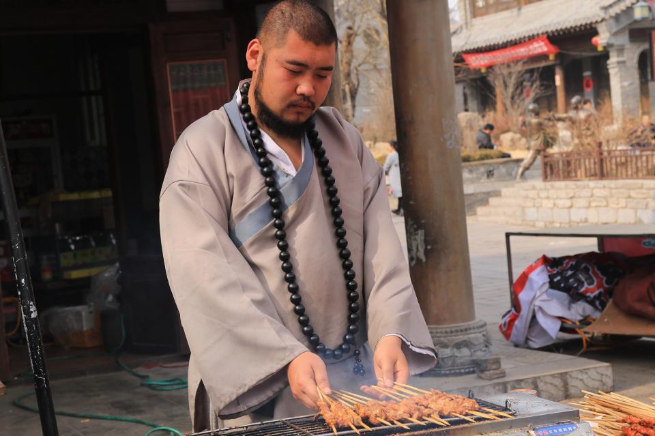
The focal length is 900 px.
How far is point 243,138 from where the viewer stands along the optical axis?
8.56 ft

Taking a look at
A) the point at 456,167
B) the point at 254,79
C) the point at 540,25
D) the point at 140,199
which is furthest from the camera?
the point at 540,25

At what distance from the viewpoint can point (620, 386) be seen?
5879 mm

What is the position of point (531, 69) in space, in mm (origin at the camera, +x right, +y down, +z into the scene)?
(7140, -5197, 31297)

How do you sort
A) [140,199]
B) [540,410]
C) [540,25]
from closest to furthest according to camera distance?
[540,410], [140,199], [540,25]

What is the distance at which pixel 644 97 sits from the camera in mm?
27500

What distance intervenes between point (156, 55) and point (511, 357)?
3435mm

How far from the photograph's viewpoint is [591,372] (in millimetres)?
5699

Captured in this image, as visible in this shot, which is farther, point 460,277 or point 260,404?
point 460,277

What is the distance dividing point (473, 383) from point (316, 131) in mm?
3190

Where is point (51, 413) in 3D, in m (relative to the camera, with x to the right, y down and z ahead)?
(-1.04, 0.74, 3.38)

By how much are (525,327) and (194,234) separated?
15.9 feet

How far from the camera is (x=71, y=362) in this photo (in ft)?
24.8

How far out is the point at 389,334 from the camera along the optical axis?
8.31 ft

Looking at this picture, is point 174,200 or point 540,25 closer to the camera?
point 174,200

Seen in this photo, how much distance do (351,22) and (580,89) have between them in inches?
344

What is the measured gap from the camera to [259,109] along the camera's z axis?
263 cm

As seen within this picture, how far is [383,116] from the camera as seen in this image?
27.7 metres

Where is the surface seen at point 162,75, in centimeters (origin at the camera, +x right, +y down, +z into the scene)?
(-126, -109, 682)

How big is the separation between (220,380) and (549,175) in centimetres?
1555

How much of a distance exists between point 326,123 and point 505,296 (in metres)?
7.09

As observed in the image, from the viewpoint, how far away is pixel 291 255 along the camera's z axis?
2.56 meters

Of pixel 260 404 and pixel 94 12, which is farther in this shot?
pixel 94 12
